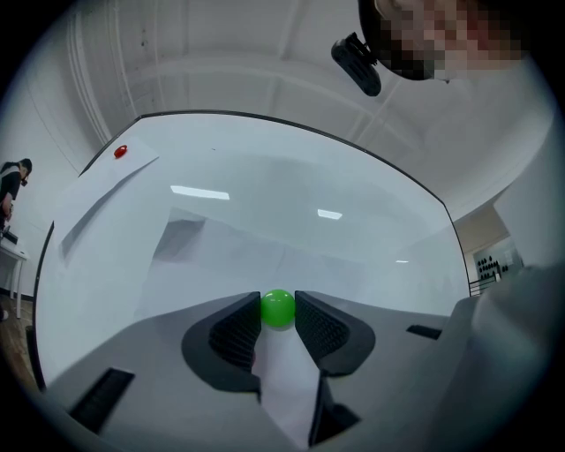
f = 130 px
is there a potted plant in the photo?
no, there's no potted plant in view.
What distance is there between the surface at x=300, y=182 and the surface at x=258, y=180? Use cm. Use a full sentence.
Measured in 3D, the distance from the surface at x=300, y=182 to the surface at x=258, y=180 is 5.6 cm.
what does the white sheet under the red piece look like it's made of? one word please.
paper
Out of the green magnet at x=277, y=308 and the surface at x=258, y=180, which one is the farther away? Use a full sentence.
Looking at the green magnet at x=277, y=308 and the surface at x=258, y=180, the one further back is the surface at x=258, y=180.
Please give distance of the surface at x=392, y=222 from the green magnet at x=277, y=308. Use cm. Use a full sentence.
The green magnet at x=277, y=308 lies at a distance from the surface at x=392, y=222 of about 22.0 cm.
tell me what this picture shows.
a gripper holds a small round green object in front of a glossy whiteboard with white paper and a red piece on it, and a person stands off to the left.
